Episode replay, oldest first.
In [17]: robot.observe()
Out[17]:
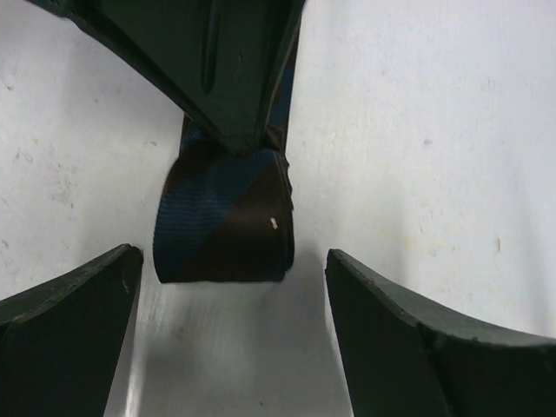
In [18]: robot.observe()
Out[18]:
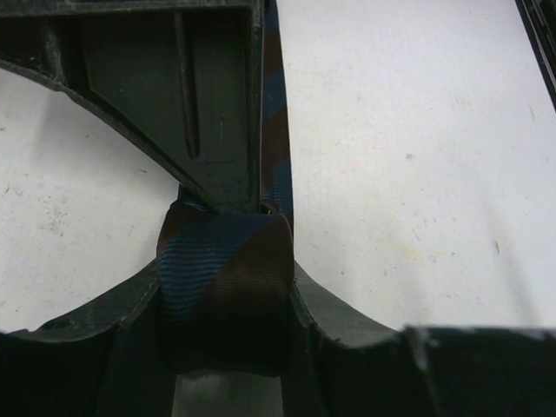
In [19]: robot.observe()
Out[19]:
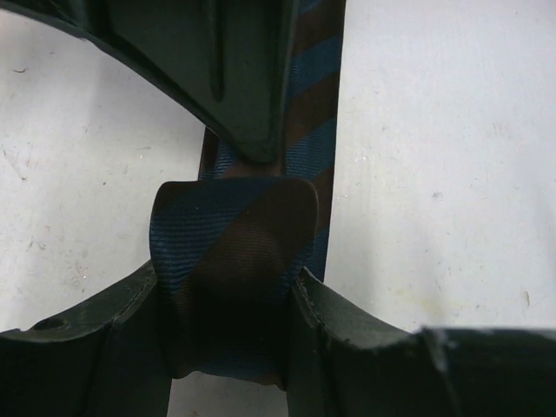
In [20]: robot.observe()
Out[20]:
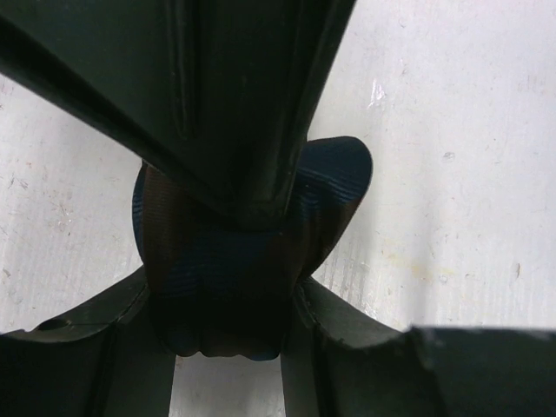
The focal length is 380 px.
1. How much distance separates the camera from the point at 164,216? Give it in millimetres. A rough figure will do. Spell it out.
Ninety-five millimetres.
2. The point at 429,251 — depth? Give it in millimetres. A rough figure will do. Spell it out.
One hundred sixty-seven millimetres.
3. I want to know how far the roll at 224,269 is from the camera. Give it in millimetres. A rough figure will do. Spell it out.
Ninety-eight millimetres.
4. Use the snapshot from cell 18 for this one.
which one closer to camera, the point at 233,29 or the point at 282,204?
The point at 233,29.
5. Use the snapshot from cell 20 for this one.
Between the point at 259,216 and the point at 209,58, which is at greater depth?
The point at 259,216.
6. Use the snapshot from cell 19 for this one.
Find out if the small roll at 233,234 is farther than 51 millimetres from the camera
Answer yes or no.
Yes.
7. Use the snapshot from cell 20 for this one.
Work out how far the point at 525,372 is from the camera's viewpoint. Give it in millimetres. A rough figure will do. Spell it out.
Thirty-two millimetres.
